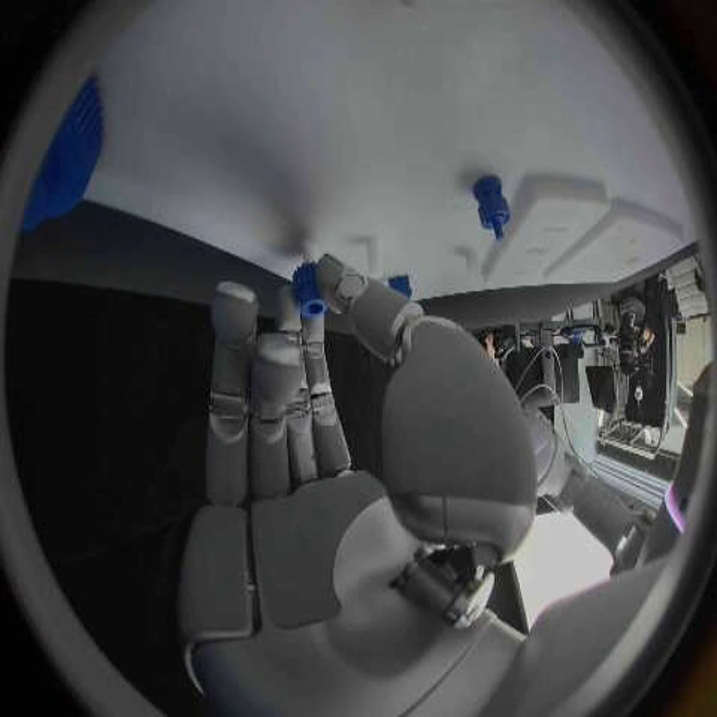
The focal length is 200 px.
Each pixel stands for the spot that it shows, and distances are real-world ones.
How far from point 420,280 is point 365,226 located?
101 mm

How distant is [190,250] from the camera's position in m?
0.102

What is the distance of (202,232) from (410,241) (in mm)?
124

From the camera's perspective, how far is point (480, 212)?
7.1cm

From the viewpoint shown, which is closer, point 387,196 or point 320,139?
point 320,139

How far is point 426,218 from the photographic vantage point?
9.7cm

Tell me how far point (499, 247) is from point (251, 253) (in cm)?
16.6

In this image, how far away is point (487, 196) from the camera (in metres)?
0.066

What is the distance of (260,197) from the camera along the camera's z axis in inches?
2.90

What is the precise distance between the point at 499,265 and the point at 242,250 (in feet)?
0.623

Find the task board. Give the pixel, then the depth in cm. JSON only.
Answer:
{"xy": [359, 135], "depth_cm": 5.2}

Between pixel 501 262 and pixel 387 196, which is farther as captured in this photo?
pixel 501 262

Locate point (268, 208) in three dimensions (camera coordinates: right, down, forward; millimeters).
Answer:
(-40, -57, 81)

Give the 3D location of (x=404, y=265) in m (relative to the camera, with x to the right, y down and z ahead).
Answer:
(0.042, -0.060, 0.155)

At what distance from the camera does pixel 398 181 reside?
0.073 m

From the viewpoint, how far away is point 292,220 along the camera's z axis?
0.304ft

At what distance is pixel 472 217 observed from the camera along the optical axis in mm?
91

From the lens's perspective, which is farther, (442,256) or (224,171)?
(442,256)
